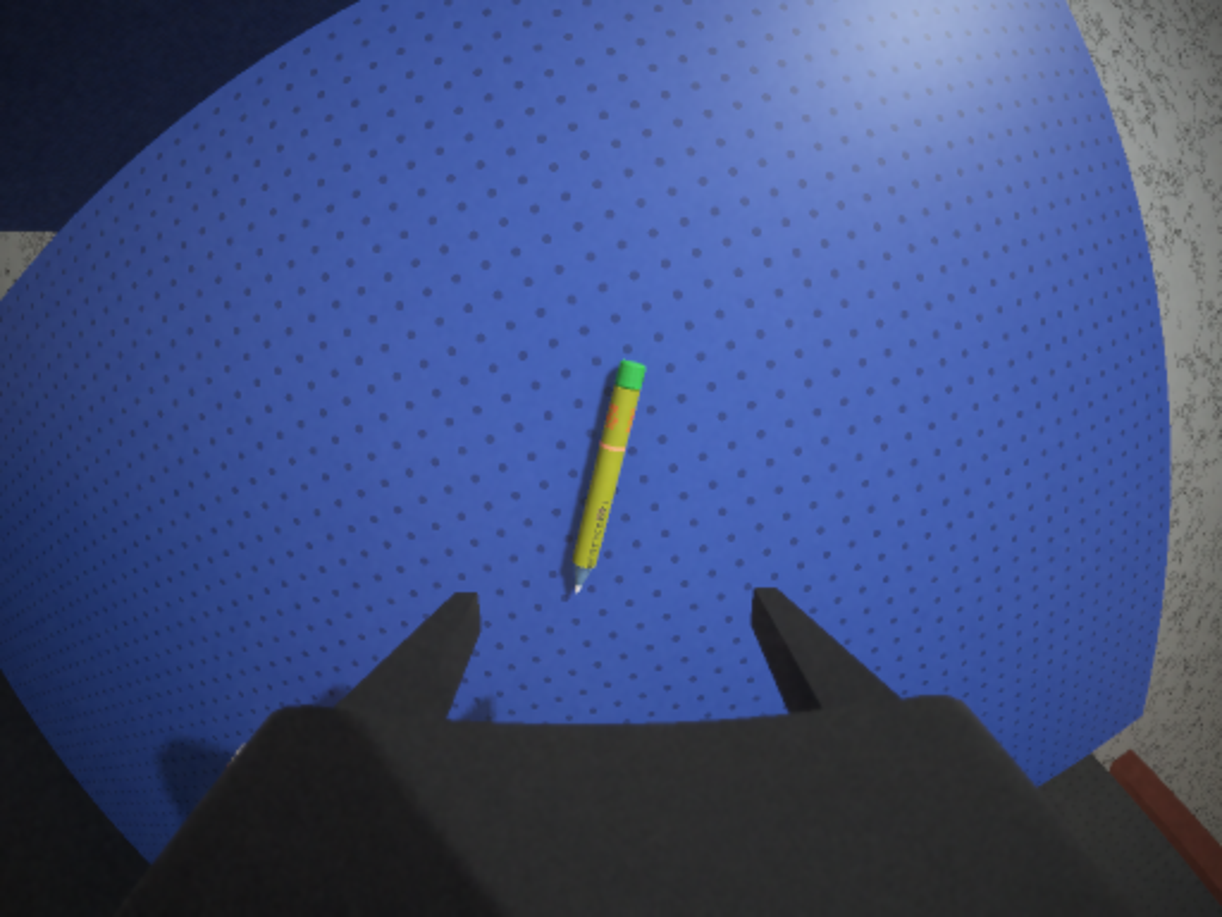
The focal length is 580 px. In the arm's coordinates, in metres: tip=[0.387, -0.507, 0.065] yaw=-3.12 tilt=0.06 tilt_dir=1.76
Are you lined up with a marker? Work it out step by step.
Marker: at (607, 469)
Spot straight below the gripper: (611, 484)
Gap right in the picture ~ -0.002 m
Gap up in the picture ~ 0.008 m
Picture right, in the arm's axes = (cos(yaw), sin(yaw)) = (cos(-3.12), sin(-3.12)) = (-1.000, -0.022)
Picture up, in the arm's axes = (-sin(yaw), cos(yaw)) = (0.022, -1.000)
Move = gap right * picture right + gap up * picture up = -0.002 * (-1.000, -0.022) + 0.008 * (0.022, -1.000) = (0.002, -0.008) m
Target = tip + move = (0.387, -0.507) + (0.002, -0.008) = (0.389, -0.515) m
Length of the move = sqrt(0.002**2 + (-0.008)**2) = 0.008 m
Lined up (within 0.02 m)? 0.008 < 0.02, so yes
